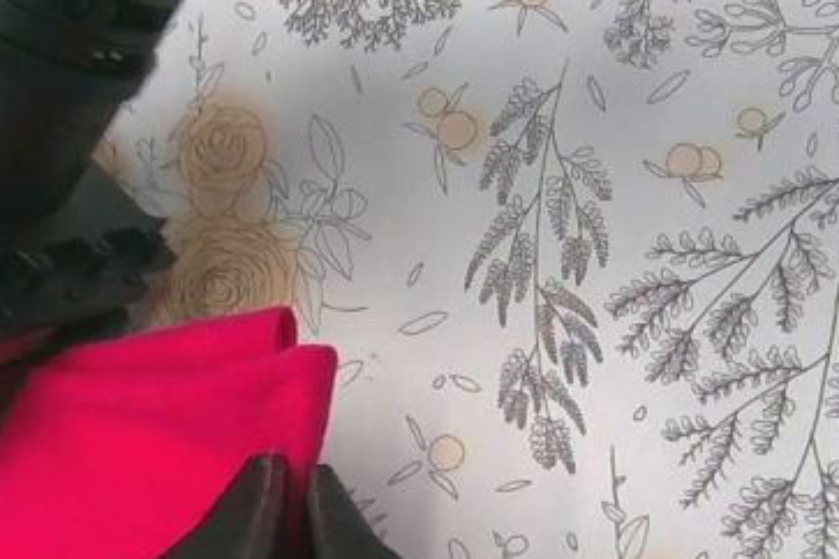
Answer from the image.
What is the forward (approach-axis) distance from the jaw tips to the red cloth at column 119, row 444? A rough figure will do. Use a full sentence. The approach-axis offset between the TCP and the red cloth at column 119, row 444 is 0.03 m.
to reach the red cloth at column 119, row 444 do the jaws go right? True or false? false
